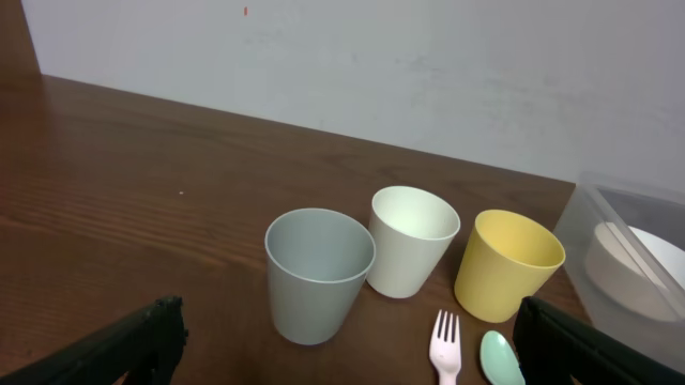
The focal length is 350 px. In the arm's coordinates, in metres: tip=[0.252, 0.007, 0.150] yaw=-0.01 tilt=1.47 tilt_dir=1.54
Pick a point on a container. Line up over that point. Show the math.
Container: pixel (619, 231)
Where the gripper would land: below the image
Error right in the image: about 0.275 m
Error up in the image: about 0.192 m
Image right, in the arm's axes = (cos(yaw), sin(yaw)) = (cos(-0.01), sin(-0.01)) = (1.000, -0.010)
Image up, in the arm's axes = (-sin(yaw), cos(yaw)) = (0.010, 1.000)
Move = error right * image right + error up * image up = 0.275 * (1.000, -0.010) + 0.192 * (0.010, 1.000) = (0.277, 0.189) m
New position = tip + move = (0.252, 0.007) + (0.277, 0.189) = (0.529, 0.196) m
Distance to move = sqrt(0.277^2 + 0.189^2) = 0.335 m
Lined up already (within 0.02 m)? 0.335 >= 0.02, so no
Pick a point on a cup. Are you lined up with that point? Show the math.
Cup: pixel (319, 245)
Where the gripper would land: below the image
Error right in the image: about 0.002 m
Error up in the image: about 0.159 m
Image right, in the arm's axes = (cos(yaw), sin(yaw)) = (cos(-0.01), sin(-0.01)) = (1.000, -0.010)
Image up, in the arm's axes = (-sin(yaw), cos(yaw)) = (0.010, 1.000)
Move = error right * image right + error up * image up = 0.002 * (1.000, -0.010) + 0.159 * (0.010, 1.000) = (0.004, 0.159) m
New position = tip + move = (0.252, 0.007) + (0.004, 0.159) = (0.256, 0.166) m
Distance to move = sqrt(0.004^2 + 0.159^2) = 0.159 m
Lined up (within 0.02 m)? 0.159 >= 0.02, so no
